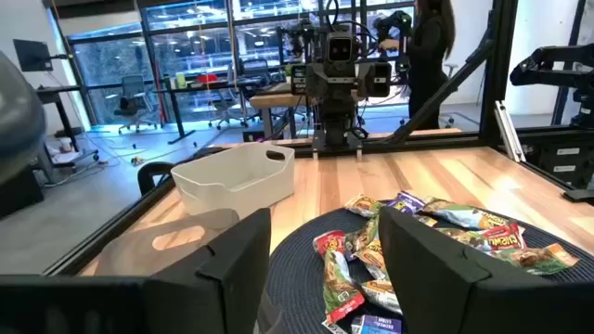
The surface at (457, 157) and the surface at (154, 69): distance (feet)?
15.7
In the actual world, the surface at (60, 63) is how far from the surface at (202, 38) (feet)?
5.9
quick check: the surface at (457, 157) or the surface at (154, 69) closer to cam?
surface at (457, 157)
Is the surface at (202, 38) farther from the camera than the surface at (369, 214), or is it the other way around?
surface at (202, 38)
